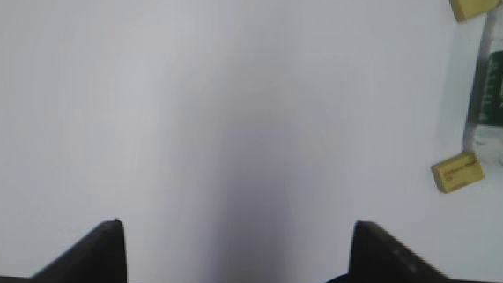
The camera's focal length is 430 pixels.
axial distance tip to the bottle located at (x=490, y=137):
19.1 cm
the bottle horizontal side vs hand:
right
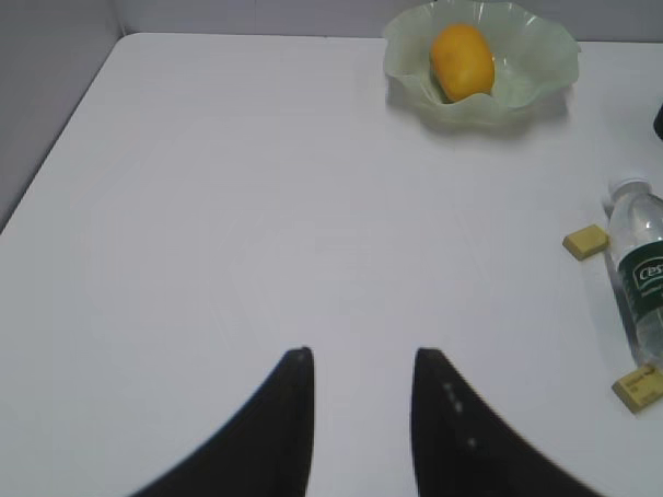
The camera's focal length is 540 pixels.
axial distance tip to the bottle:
25.9 cm
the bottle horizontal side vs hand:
right
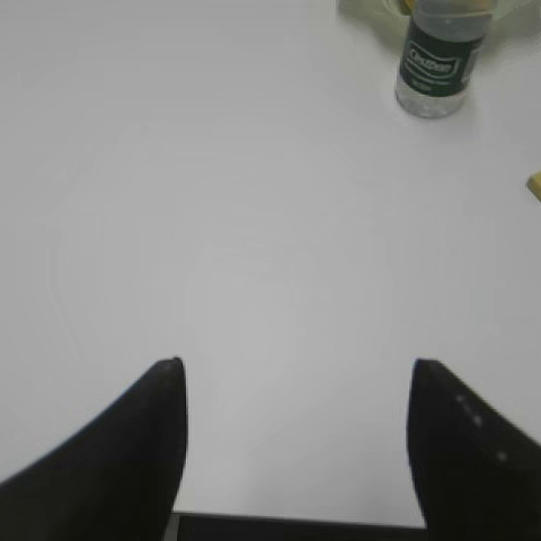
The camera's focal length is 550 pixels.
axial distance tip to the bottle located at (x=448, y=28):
32.8 cm
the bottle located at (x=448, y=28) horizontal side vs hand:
right
